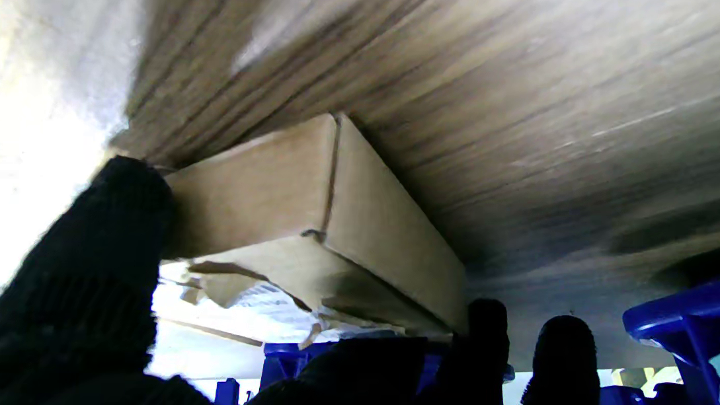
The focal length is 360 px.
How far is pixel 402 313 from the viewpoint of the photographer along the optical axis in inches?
3.83

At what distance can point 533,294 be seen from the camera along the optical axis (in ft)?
0.557

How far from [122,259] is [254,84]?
44 millimetres

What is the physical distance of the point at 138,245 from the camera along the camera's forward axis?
0.231ft

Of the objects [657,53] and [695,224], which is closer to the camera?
[657,53]

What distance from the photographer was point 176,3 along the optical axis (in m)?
0.067

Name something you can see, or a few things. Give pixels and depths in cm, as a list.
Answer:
- box (306, 236): 6.5 cm

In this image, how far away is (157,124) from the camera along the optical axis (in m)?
0.094

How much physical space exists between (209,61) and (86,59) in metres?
0.028

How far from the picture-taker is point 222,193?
83 millimetres

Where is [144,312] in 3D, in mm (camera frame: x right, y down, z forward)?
(-40, 21, 67)

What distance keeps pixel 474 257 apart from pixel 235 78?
10.8 centimetres

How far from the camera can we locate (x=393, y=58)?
7.3cm

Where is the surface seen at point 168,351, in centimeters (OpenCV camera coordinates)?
(-21.3, 16.6, 39.6)

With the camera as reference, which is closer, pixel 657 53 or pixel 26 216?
pixel 657 53

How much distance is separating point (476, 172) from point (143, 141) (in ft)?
0.302

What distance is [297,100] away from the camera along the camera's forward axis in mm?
83

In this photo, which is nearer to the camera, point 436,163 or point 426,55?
point 426,55
